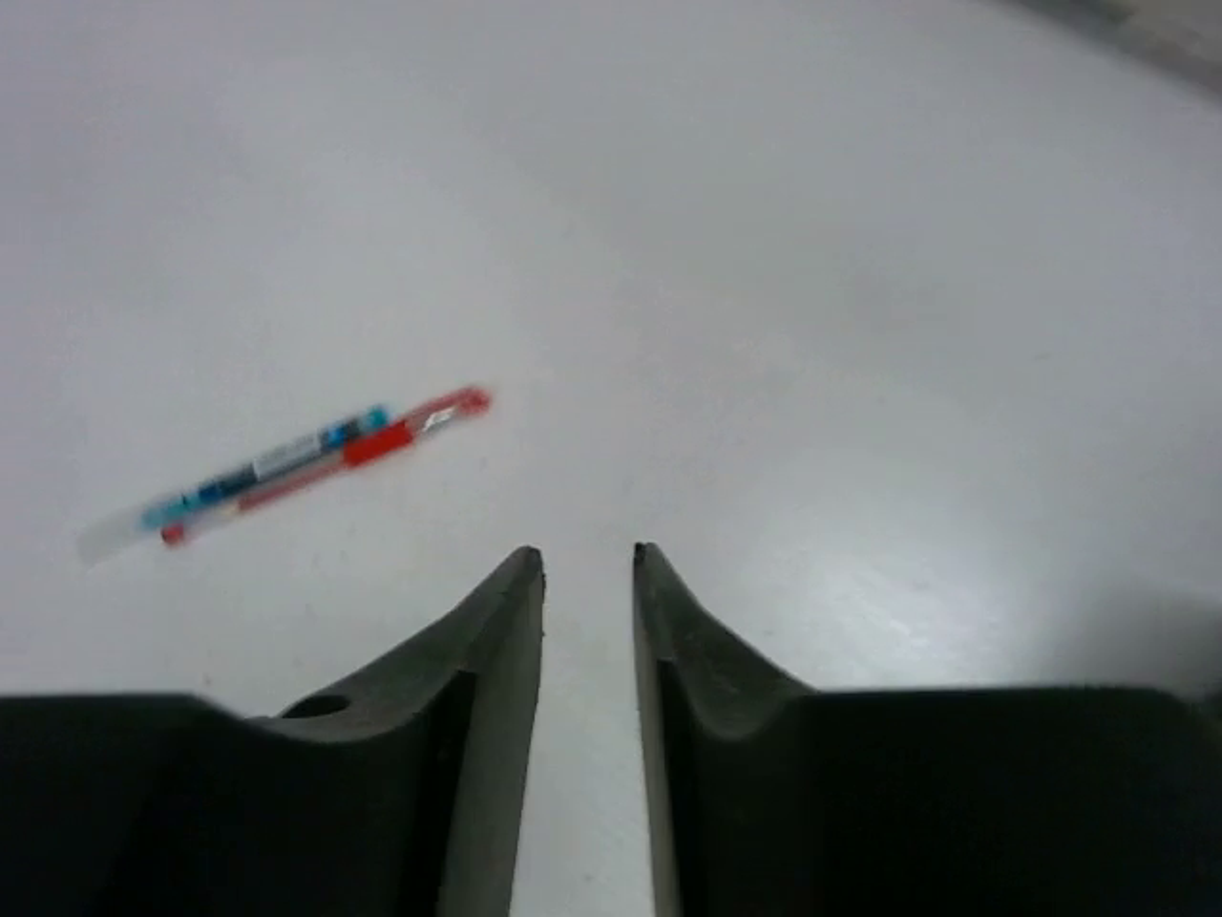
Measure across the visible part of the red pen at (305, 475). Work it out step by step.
Real size ≈ 15.0 cm
Edges: (162, 540), (488, 393)
Size in pixels = √((488 - 162)² + (540 - 393)²) = 358 px
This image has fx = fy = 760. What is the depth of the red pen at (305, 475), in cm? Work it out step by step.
Depth = focal length · real size / size in pixels = 760 · 15.0 / 358 = 31.8 cm
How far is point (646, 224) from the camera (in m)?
0.351
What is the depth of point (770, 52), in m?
0.378
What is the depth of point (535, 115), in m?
0.375
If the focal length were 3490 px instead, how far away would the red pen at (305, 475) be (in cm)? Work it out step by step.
Depth = focal length · real size / size in pixels = 3490 · 15.0 / 358 = 146.2 cm
